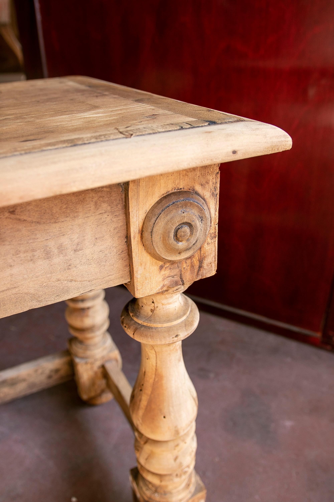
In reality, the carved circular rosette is 8.0 cm wide.
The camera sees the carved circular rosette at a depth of 65.2 cm.
